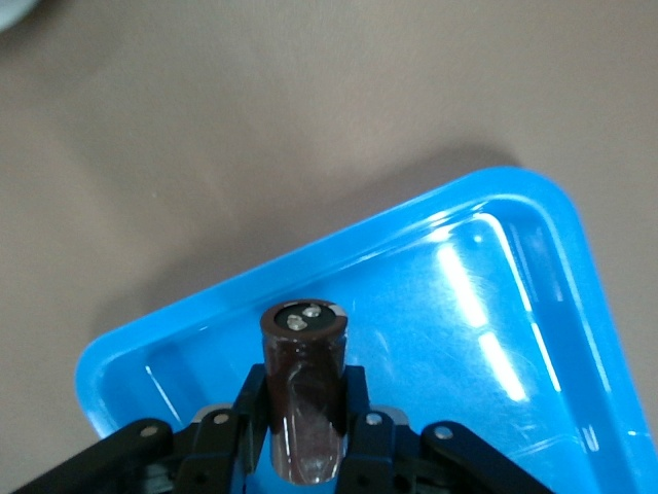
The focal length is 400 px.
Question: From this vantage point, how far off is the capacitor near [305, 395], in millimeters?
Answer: 129 mm

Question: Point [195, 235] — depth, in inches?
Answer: 8.4 in

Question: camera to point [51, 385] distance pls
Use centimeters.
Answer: 24.2 cm

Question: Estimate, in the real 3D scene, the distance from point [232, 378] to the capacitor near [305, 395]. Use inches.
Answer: 4.5 in

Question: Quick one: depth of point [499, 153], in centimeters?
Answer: 19.3 cm

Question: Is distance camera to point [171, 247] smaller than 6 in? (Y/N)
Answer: N

